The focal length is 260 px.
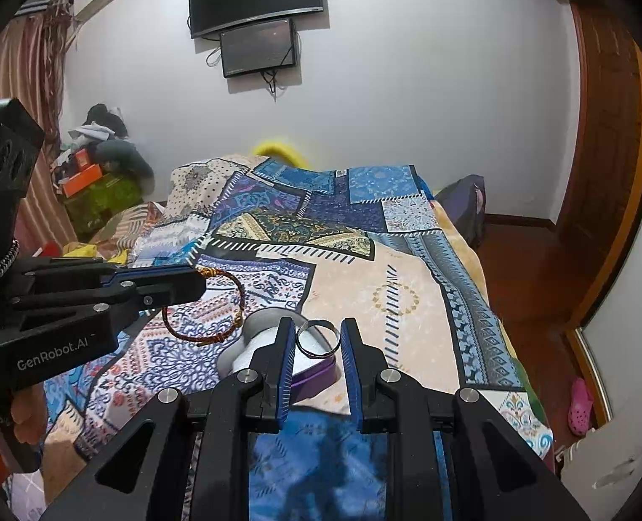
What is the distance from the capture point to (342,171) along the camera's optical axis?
2.717 ft

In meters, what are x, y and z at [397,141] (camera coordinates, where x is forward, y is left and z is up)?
(1.304, -0.431, 0.667)

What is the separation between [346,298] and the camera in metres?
0.300

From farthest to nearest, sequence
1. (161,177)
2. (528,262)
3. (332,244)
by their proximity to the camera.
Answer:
(161,177) > (528,262) > (332,244)

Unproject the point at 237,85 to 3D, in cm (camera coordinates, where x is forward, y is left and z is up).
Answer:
(115.1, 45.7, 97.7)

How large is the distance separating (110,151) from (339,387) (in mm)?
1805

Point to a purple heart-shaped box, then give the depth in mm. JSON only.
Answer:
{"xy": [317, 373], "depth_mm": 192}

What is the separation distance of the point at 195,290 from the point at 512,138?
182.2 cm

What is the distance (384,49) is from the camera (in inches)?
38.99

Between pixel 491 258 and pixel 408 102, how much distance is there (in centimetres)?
98.8

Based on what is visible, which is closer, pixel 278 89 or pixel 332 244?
pixel 332 244

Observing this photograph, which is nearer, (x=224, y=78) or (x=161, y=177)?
(x=224, y=78)

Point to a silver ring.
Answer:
(317, 341)

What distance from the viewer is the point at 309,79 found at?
1.130 metres

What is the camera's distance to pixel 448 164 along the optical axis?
1.347 m

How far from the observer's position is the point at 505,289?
42.84 inches

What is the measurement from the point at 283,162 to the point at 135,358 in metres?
1.369

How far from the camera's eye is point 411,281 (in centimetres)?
31.4

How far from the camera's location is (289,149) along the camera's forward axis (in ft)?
4.512
